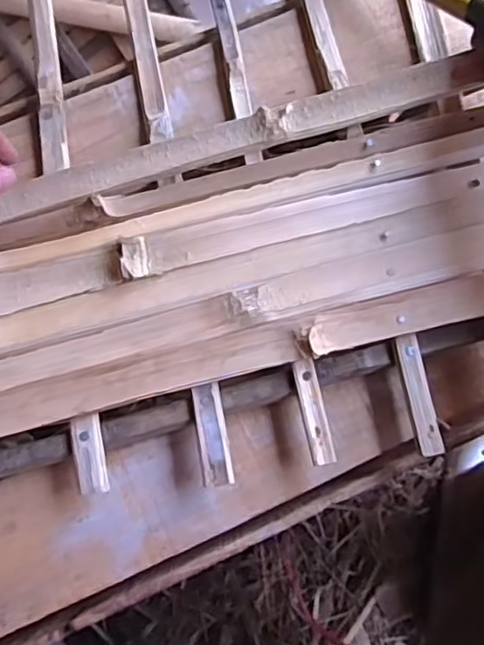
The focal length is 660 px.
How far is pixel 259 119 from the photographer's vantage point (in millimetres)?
451

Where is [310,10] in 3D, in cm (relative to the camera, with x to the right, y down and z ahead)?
(5.4, -24.6, 49.4)

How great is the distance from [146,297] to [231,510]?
154 millimetres

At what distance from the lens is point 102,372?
17.20 inches

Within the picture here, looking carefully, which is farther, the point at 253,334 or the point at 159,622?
the point at 159,622

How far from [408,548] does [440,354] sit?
0.402m

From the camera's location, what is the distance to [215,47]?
0.493 meters

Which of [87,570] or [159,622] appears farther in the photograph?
[159,622]

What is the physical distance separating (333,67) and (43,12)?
233 millimetres

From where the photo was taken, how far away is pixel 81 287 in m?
0.446

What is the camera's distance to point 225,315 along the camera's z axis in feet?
1.468

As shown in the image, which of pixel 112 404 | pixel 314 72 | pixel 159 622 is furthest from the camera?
pixel 159 622

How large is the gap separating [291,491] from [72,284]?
20.5 cm

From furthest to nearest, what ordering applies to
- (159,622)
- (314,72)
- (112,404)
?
1. (159,622)
2. (314,72)
3. (112,404)

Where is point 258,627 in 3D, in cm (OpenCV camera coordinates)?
(1.7, 33.1, 77.1)

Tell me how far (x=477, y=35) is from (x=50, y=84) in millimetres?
316

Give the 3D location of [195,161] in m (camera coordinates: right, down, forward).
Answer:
(-0.034, -0.116, 0.460)

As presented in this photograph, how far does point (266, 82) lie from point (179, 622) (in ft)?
1.911

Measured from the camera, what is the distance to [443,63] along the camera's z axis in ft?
1.507

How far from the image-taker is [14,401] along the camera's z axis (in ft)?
1.419

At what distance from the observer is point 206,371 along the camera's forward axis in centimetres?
44.3

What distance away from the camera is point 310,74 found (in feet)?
1.628
